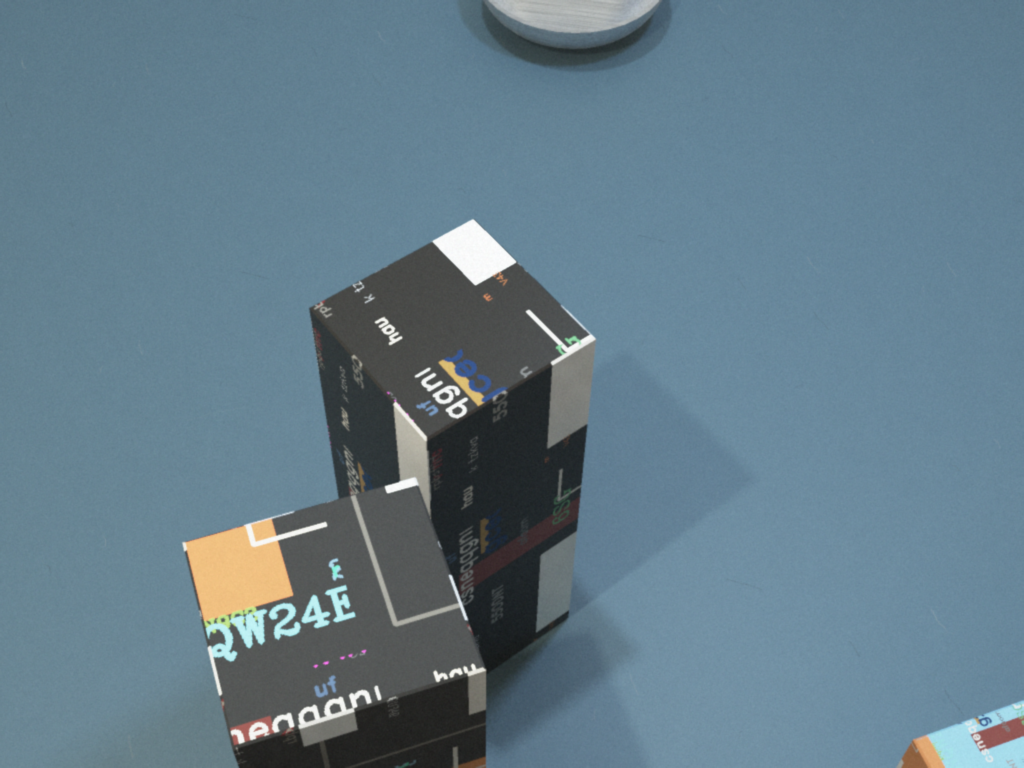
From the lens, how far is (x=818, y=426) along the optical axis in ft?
2.271

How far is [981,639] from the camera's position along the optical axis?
2.048ft

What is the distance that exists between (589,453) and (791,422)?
0.102m

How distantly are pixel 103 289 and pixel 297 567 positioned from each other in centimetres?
37.2

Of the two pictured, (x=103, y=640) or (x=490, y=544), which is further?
(x=103, y=640)

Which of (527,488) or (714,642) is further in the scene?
(714,642)

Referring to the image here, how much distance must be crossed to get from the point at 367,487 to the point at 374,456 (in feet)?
0.102

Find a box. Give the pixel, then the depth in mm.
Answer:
(467,420), 451 mm

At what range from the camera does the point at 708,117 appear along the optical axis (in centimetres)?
82.4

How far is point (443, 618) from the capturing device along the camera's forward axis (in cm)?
40.5

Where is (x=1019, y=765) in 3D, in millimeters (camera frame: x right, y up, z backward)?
(176, -132, -491)

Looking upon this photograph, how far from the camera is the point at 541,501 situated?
0.527 m

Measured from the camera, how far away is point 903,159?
2.642 feet

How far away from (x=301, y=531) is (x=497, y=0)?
52.7 cm

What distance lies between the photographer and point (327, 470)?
26.48 inches

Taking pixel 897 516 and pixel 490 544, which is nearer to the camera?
pixel 490 544

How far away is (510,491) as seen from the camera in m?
0.505

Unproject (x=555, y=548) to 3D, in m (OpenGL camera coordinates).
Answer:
(0.017, -0.066, -0.565)
